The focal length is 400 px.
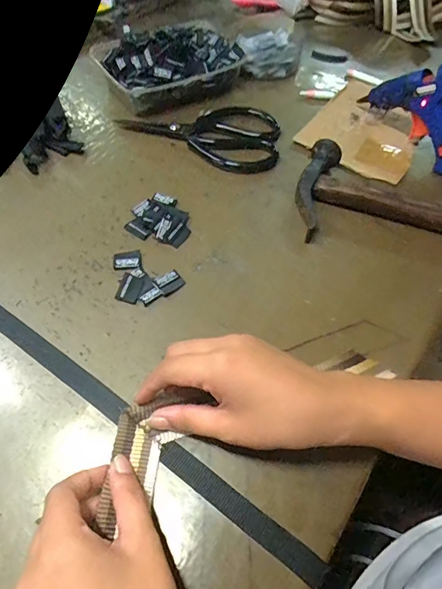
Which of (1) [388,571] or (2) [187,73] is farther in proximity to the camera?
(2) [187,73]

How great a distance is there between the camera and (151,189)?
1.404 ft

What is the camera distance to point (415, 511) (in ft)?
1.232

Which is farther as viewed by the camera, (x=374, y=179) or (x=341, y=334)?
(x=374, y=179)

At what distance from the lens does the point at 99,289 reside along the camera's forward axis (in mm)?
348

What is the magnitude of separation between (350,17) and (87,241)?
1.868ft

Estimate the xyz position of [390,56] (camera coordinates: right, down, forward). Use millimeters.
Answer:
(281, -396, 672)

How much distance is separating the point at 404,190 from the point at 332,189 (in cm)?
10.0

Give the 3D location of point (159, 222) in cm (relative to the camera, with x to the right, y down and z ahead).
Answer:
(-5.8, -6.8, 38.2)

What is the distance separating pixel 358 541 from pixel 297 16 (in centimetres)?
73.4

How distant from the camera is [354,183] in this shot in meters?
0.416

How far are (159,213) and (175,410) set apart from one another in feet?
0.636

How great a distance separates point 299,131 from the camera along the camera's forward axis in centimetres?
47.8

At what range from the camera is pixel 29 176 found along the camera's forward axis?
422 mm

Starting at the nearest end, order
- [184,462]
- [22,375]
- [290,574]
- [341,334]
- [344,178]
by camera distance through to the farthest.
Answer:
[290,574]
[184,462]
[22,375]
[341,334]
[344,178]

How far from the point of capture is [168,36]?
50.6cm

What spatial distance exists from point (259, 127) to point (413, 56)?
0.352 m

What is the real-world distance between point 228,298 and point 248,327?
0.109ft

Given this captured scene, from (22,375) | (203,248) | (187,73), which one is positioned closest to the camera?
(22,375)

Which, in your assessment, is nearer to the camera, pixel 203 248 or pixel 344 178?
pixel 203 248

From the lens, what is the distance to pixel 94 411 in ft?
0.953

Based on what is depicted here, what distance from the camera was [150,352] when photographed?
315mm

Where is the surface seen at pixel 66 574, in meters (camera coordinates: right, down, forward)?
(-0.070, 0.127, 0.183)
